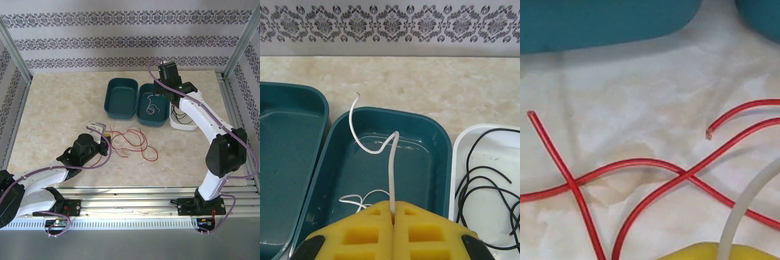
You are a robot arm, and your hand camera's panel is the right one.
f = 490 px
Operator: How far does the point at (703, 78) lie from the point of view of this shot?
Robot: about 27.7 centimetres
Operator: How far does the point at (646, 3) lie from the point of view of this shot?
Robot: about 24.4 centimetres
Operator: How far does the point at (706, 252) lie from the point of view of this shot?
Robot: about 8.8 centimetres
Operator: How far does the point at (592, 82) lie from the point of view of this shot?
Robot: about 26.6 centimetres
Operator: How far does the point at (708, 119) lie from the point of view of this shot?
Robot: about 26.2 centimetres
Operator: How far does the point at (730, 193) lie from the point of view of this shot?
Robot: about 23.9 centimetres
